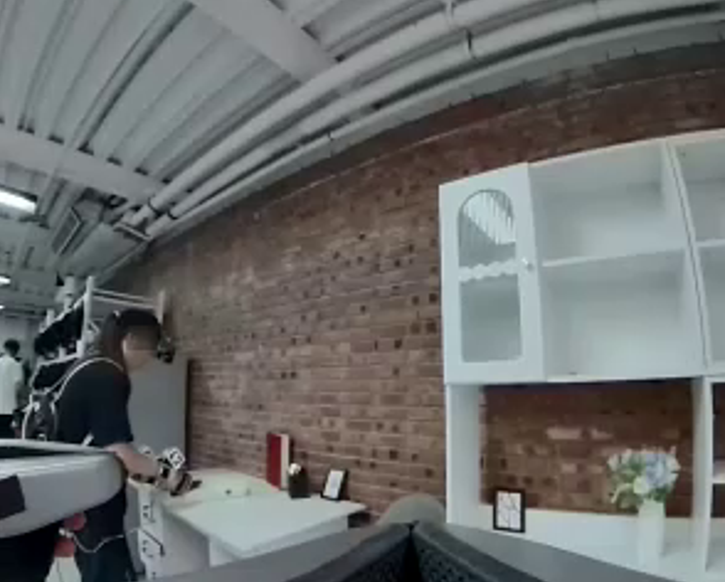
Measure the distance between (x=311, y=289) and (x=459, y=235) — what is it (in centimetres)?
99.0

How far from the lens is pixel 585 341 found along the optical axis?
1019mm

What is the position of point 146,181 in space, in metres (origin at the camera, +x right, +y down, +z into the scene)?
(-1.717, -0.884, 2.813)

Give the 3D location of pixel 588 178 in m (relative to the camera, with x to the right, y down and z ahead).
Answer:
(0.683, -0.365, 1.012)

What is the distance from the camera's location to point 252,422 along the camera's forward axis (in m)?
2.01

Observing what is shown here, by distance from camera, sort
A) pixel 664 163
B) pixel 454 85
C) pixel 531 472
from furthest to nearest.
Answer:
pixel 454 85
pixel 531 472
pixel 664 163

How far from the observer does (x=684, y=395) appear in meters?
0.85

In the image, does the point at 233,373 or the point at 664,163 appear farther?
the point at 233,373

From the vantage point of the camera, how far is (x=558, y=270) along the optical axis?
0.95 meters

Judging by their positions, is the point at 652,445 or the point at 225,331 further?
the point at 225,331

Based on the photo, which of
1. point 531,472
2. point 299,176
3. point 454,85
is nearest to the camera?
point 531,472

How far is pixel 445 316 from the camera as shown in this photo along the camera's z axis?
108.1 centimetres

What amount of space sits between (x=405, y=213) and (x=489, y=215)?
630mm

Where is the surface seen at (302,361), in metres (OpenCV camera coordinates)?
(-0.308, 0.348, 1.859)

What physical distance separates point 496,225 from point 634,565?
1.02 m

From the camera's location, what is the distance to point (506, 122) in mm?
1447

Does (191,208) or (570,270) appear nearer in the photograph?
(570,270)

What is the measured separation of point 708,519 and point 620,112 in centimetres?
138.1

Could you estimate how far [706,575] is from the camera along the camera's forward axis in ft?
1.59

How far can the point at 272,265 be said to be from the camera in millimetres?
2152

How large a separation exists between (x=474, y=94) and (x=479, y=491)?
166.4cm

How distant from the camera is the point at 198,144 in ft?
8.15

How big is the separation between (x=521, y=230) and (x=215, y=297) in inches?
81.42
